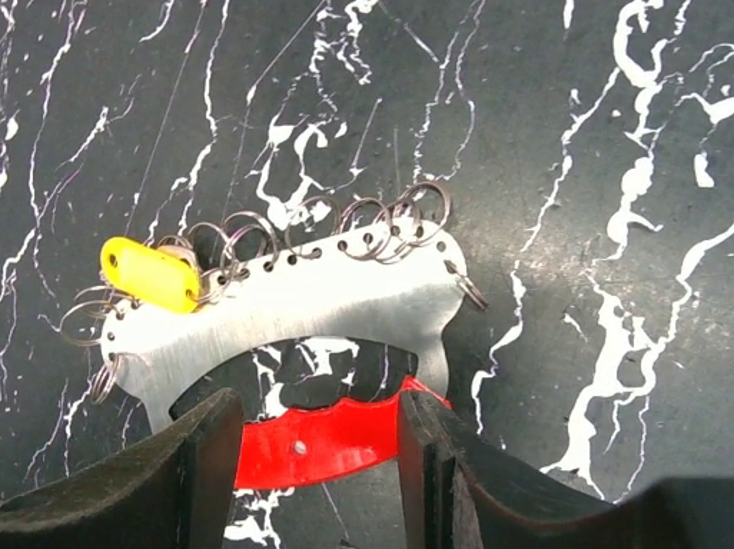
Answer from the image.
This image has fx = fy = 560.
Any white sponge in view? nope
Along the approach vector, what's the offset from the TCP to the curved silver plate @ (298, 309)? 6.3cm
